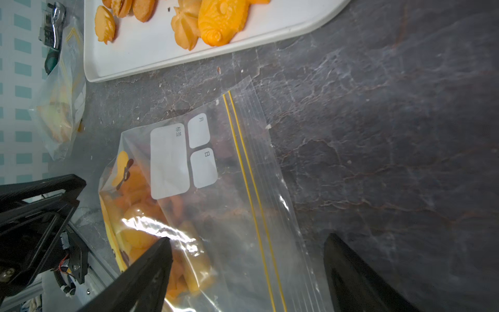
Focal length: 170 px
Input: The white tray at (144, 49) closer than 30 centimeters to the fingertips?
Output: yes
